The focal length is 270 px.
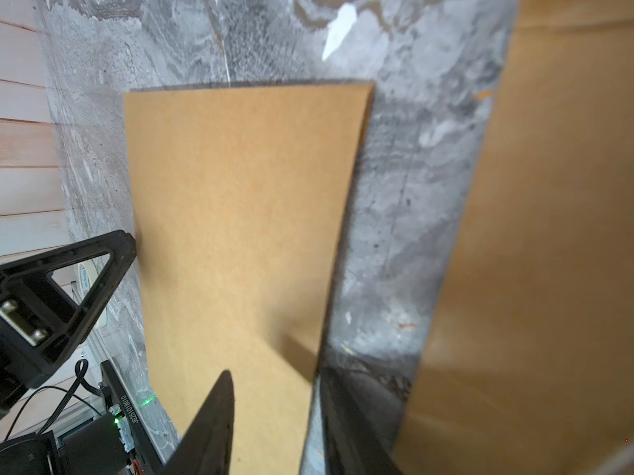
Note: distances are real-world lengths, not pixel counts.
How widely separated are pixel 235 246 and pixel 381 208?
6.6 centimetres

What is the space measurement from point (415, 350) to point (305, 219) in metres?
0.05

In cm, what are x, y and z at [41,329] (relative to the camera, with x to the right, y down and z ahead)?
(-14.6, 4.6, 12.1)

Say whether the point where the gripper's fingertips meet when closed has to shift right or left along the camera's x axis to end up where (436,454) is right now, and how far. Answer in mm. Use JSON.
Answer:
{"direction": "right", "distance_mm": 45}

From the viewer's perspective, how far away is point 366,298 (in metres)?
0.09

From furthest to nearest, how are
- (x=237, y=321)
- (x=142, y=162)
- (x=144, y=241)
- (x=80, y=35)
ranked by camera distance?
(x=80, y=35)
(x=144, y=241)
(x=142, y=162)
(x=237, y=321)

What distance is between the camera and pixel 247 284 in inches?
4.51

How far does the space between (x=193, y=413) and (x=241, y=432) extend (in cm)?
5.6

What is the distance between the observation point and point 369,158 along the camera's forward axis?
0.251 feet

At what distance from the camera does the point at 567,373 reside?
0.196ft

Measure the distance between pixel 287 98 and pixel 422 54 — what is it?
40 millimetres

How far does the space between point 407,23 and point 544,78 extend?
0.03m

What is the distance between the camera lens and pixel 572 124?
5.4 cm

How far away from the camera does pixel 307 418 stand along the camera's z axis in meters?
0.11

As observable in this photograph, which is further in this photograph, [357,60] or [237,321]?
[237,321]

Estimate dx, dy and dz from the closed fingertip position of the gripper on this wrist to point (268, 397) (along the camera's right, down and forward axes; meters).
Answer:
(-0.010, 0.019, 0.027)

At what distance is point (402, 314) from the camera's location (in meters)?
0.08

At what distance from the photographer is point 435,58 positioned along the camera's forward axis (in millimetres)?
64

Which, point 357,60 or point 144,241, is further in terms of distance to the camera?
point 144,241

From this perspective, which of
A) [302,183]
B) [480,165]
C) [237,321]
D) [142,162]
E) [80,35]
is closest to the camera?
[480,165]

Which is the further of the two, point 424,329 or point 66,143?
point 66,143

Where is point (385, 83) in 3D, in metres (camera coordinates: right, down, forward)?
(0.017, -0.037, 0.071)

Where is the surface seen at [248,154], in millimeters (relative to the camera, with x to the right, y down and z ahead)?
(-27, -30, 99)

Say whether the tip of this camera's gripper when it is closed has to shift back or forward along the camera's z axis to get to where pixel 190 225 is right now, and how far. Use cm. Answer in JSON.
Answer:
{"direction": "forward", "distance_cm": 3.8}

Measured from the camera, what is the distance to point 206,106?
0.11 m

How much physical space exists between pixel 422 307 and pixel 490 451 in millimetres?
33

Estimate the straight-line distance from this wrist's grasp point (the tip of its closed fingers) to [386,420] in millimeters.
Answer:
35
